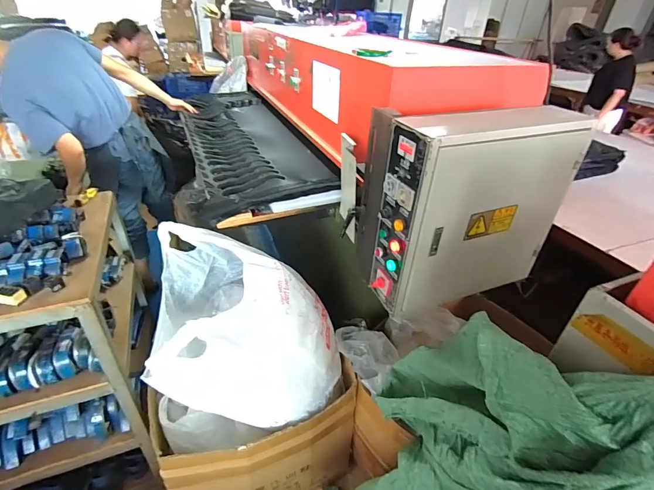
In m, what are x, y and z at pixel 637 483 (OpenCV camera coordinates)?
(0.373, 0.286, 0.420)

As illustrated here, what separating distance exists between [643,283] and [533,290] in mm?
1735

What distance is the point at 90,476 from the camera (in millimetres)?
1159

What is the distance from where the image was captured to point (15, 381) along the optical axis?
33.60 inches

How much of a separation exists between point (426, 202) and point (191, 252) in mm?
768

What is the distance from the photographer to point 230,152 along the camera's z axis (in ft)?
4.714

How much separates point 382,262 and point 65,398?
2.989ft

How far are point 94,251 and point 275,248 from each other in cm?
163.7

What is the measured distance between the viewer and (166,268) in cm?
112.3

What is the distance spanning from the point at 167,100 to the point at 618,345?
75.54 inches

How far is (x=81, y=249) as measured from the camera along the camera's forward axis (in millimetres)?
901

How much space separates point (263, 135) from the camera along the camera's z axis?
1598 mm

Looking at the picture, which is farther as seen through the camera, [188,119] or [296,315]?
[188,119]

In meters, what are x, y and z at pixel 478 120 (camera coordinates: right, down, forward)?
(0.315, -0.259, 0.727)

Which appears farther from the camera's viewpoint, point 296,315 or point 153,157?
point 153,157

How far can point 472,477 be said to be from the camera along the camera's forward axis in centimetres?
57.8

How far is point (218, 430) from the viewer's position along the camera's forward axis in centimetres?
106.6

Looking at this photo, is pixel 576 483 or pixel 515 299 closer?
pixel 576 483

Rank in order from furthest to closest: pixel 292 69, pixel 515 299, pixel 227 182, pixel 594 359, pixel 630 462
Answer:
pixel 515 299 > pixel 292 69 > pixel 227 182 > pixel 594 359 > pixel 630 462

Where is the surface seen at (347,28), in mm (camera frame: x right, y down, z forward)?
(99, -1032, 1668)

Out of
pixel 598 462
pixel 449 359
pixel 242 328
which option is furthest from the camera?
pixel 242 328

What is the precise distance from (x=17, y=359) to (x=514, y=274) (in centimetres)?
139.6

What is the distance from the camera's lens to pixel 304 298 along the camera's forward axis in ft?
3.658
